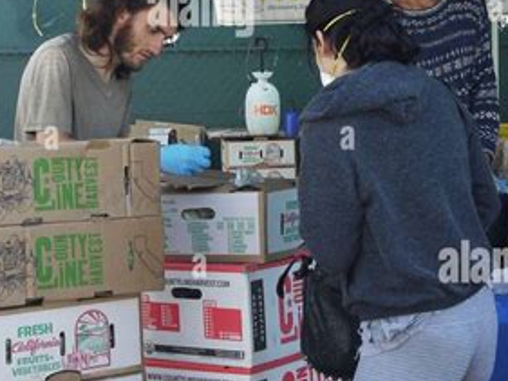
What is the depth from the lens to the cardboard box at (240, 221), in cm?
348.1
